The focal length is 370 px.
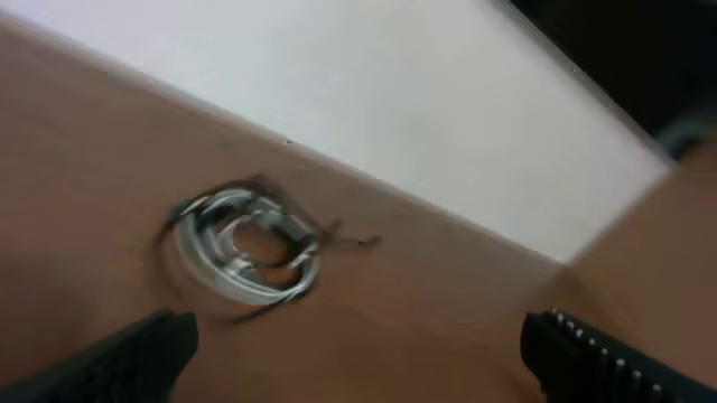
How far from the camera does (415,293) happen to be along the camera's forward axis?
48.3 centimetres

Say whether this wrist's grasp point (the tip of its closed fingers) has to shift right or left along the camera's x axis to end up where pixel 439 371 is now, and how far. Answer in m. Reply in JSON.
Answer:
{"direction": "right", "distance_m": 0.085}

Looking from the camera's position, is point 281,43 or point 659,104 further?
point 659,104

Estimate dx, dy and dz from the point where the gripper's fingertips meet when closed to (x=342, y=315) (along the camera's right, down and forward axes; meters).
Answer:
(-0.018, 0.082, 0.276)

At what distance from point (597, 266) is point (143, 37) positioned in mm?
1126

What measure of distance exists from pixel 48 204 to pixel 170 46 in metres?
0.315

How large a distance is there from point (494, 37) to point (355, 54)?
239mm

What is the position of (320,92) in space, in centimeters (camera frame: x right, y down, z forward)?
(-6.5, -17.8, 59.1)

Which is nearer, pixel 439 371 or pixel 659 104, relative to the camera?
pixel 439 371

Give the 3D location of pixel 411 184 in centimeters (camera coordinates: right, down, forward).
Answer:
(10.4, -3.6, 74.8)

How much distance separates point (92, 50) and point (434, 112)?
0.528 meters

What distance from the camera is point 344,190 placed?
0.605 meters

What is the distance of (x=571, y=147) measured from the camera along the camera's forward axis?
796mm

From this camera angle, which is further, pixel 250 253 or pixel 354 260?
pixel 354 260

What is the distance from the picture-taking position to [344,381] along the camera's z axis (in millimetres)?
310

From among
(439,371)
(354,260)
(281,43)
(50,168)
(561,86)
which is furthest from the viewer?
(561,86)

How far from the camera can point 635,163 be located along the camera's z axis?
879mm

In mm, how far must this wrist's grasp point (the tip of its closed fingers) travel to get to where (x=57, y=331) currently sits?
224

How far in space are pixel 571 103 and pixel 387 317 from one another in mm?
603

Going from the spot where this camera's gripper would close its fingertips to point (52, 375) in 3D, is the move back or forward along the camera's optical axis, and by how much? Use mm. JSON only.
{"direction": "back", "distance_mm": 37}

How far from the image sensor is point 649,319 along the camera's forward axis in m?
0.849

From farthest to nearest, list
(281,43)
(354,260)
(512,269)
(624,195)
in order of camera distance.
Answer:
(624,195) → (512,269) → (281,43) → (354,260)

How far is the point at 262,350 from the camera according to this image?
287mm

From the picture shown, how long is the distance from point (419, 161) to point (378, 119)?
13.2cm

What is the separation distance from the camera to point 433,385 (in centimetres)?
36.6

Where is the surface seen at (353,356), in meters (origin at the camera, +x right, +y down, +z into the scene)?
(-0.007, 0.144, 0.337)

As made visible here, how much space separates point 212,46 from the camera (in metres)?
0.516
